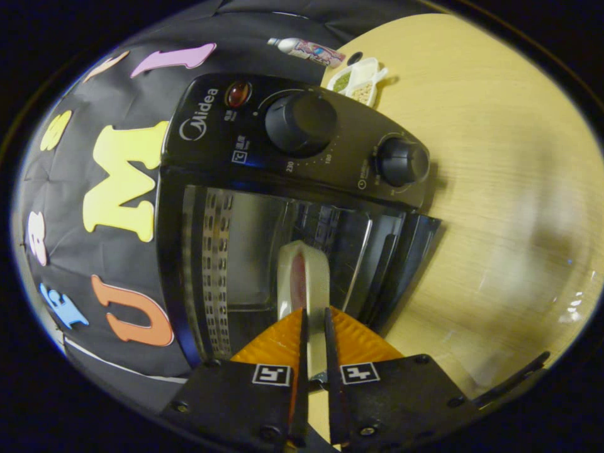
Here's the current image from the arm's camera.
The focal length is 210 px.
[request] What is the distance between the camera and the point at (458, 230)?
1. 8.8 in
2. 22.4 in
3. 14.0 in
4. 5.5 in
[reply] 4
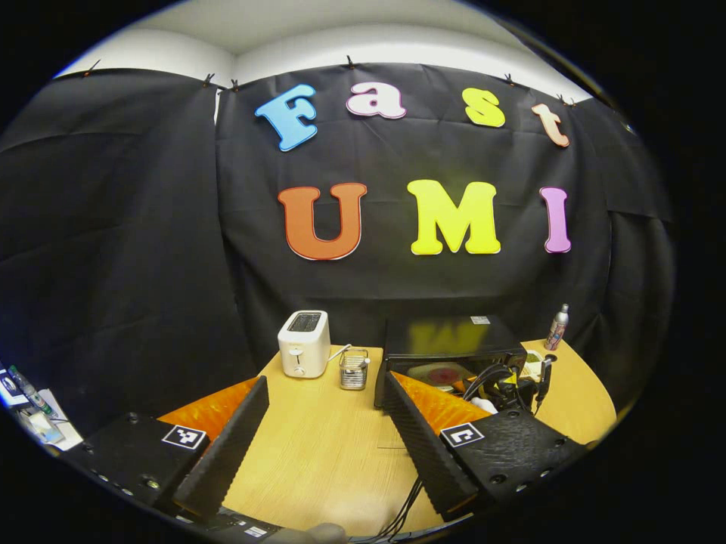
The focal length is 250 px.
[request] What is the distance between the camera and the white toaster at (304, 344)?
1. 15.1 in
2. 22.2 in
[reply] 2
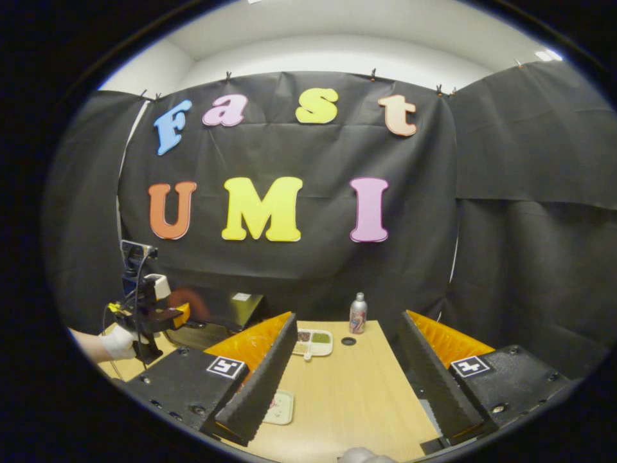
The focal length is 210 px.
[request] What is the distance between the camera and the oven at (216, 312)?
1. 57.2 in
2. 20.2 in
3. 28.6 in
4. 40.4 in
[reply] 2
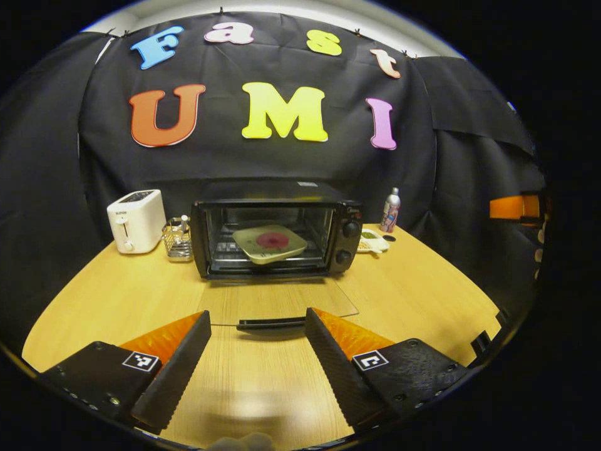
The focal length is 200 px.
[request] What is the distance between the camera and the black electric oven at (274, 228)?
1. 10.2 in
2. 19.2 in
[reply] 2
